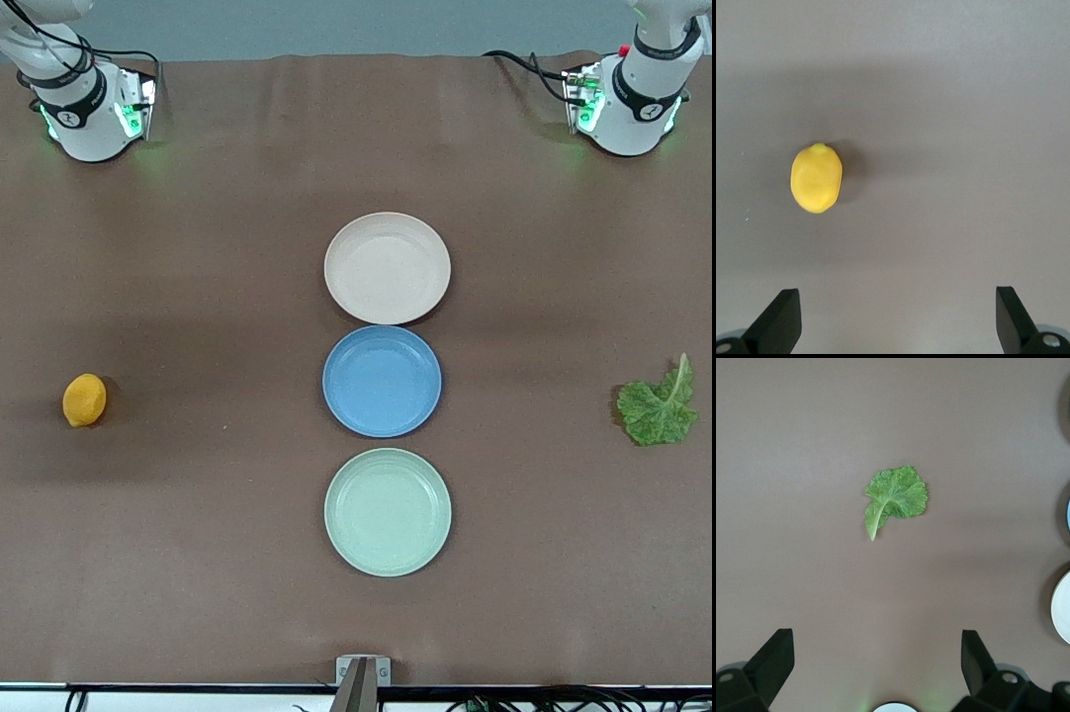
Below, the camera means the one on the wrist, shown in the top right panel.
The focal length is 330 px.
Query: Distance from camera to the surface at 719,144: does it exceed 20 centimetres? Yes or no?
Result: yes
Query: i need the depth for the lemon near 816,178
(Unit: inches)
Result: Roughly 16.1 inches.
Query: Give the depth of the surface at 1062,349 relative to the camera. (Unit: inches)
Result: Maybe 3.8 inches.
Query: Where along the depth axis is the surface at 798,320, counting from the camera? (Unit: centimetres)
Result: It's about 15.2 centimetres away.
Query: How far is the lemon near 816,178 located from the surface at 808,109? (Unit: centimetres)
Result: I'd say 9.2 centimetres.
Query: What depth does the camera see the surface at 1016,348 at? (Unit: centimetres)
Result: It's roughly 11.5 centimetres from the lens.
